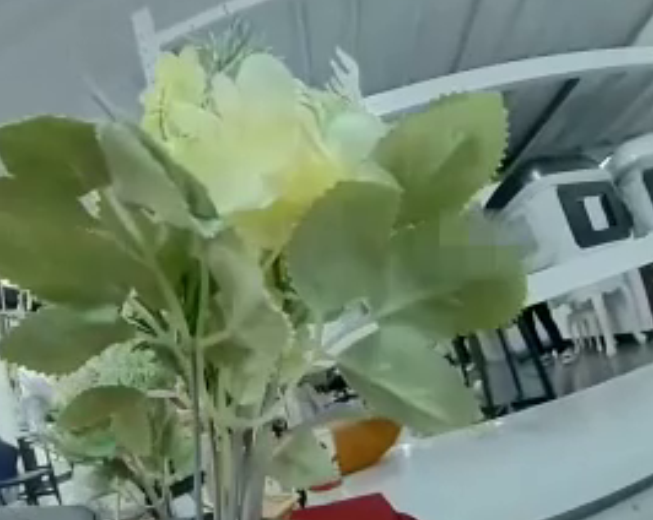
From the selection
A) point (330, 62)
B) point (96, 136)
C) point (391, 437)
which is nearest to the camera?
point (96, 136)

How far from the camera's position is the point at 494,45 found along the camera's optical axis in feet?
4.417

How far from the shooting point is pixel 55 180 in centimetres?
8.2

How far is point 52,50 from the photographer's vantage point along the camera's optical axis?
4.996ft

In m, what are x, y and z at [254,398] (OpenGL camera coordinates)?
(-0.019, -0.037, -0.093)

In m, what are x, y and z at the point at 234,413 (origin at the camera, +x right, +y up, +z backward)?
(-0.024, -0.041, -0.092)

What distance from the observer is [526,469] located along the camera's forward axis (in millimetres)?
730

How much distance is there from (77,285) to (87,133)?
0.134 feet

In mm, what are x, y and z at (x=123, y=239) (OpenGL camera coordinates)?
(-52, 7, -89)

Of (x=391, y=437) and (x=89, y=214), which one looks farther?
(x=391, y=437)

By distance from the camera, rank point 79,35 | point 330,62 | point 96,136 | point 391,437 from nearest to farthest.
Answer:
point 96,136 < point 391,437 < point 330,62 < point 79,35

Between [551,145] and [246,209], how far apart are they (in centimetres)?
141.3

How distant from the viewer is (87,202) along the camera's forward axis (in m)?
0.087

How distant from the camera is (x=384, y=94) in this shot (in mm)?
763

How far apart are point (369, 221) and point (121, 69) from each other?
2276 millimetres

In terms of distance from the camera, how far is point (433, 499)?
2.274 feet

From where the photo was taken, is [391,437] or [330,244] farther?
[391,437]

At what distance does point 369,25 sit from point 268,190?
1210mm

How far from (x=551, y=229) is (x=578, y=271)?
0.488 ft

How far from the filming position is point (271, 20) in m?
0.932

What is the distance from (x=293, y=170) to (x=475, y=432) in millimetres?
1216

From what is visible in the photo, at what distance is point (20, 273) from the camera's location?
0.265 feet

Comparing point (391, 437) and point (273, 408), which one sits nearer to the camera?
point (273, 408)
